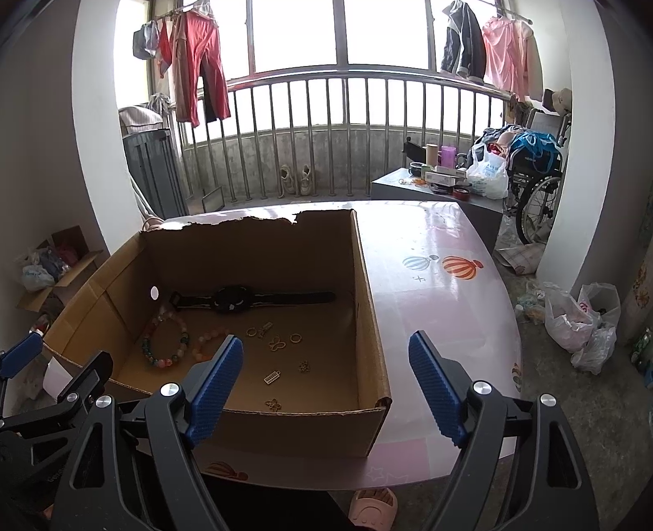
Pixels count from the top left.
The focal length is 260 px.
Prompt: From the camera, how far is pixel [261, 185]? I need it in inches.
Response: roughly 81.0 inches

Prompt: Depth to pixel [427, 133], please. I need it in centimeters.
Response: roughly 169.6 centimeters

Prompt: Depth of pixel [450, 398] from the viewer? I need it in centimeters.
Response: roughly 6.7 centimeters

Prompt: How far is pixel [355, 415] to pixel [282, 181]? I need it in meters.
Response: roughly 2.103 meters

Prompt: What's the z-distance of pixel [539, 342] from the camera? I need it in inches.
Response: roughly 28.3 inches

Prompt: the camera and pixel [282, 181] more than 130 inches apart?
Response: no

